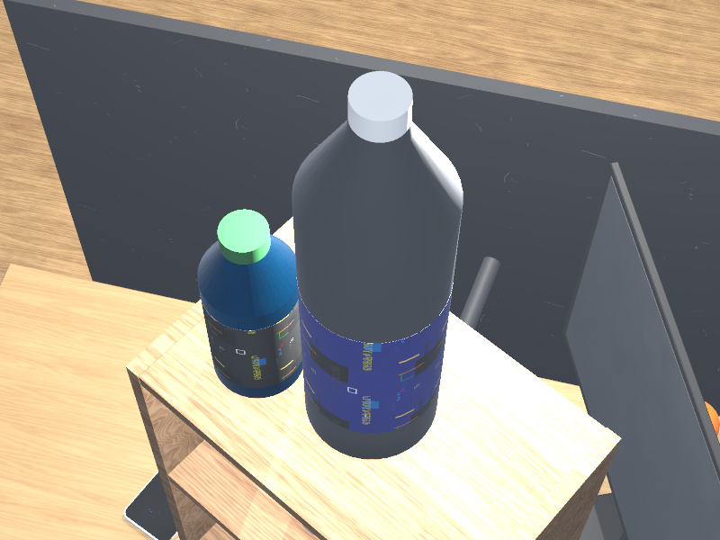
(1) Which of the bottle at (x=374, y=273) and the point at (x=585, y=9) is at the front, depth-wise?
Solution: The bottle at (x=374, y=273)
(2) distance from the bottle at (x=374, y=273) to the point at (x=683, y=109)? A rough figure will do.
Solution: 8 feet
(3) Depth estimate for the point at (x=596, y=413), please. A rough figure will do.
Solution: 5 feet
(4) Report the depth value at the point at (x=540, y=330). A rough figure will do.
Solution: 6 feet
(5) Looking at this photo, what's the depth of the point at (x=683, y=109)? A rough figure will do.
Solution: 9 feet
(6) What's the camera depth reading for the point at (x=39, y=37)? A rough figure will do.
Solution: 5 feet
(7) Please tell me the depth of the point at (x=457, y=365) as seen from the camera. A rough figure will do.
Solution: 3 feet
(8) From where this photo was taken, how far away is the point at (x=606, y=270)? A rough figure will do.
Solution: 4 feet
